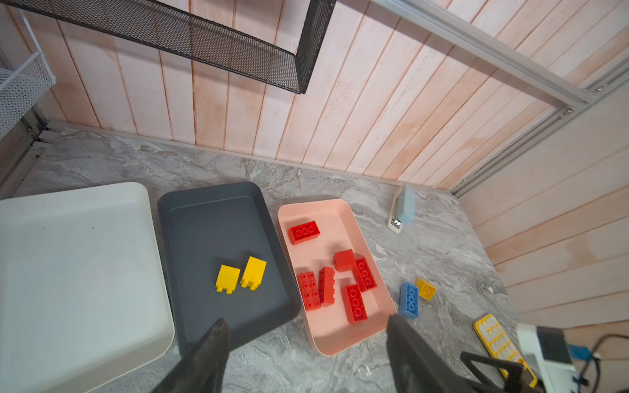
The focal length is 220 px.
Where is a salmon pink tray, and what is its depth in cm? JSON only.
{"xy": [330, 332], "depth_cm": 40.7}
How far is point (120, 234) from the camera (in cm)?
36.8
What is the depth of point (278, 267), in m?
0.43
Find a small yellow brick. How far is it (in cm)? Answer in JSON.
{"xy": [427, 290], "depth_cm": 51.5}
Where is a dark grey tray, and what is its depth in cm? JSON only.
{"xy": [217, 224], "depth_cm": 43.8}
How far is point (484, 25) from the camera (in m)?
0.43
